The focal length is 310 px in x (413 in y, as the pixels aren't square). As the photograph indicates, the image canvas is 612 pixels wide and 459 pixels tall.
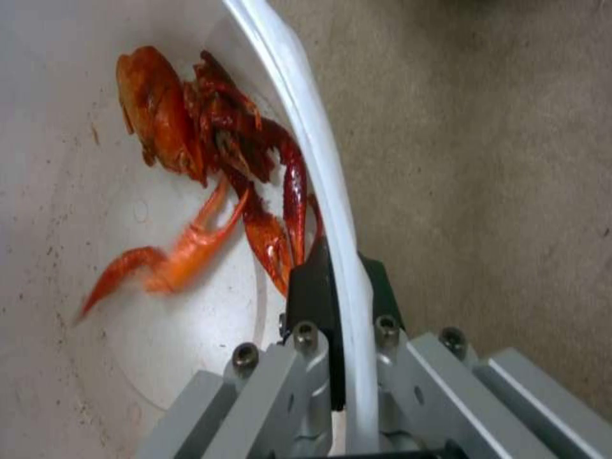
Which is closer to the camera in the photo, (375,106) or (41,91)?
(41,91)

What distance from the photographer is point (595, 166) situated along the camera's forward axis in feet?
1.848

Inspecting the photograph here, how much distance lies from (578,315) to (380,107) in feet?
1.697

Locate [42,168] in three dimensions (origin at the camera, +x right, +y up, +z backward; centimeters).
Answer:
(-14.6, 2.7, -16.9)

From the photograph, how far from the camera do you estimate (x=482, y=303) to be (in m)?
0.691

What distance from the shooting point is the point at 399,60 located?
0.711 meters

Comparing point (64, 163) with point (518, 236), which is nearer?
point (64, 163)

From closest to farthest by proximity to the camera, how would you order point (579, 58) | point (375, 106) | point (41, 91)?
point (41, 91) → point (579, 58) → point (375, 106)

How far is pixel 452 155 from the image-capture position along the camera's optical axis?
682mm

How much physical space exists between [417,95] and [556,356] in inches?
19.84

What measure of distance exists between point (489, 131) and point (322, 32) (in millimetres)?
428

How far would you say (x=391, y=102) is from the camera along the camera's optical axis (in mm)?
730

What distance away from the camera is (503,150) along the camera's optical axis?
24.95 inches

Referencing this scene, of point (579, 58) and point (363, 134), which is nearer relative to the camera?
point (579, 58)

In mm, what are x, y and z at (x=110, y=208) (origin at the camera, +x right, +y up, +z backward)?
(-118, 11, -186)

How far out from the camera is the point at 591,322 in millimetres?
611

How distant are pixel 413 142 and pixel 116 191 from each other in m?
0.657

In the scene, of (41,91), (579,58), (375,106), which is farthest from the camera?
(375,106)

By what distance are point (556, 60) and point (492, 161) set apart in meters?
0.166

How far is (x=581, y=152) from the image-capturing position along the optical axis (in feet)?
1.875

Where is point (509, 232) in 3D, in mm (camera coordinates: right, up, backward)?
(418, 2, -647)

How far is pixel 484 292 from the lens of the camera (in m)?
0.686

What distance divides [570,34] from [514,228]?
28.0 centimetres
